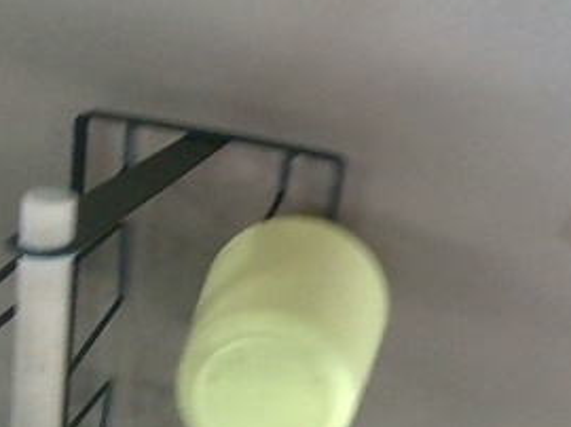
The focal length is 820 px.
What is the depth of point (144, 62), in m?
0.39
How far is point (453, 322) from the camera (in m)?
0.41
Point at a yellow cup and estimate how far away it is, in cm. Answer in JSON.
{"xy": [295, 303], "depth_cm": 27.3}
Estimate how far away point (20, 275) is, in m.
0.23
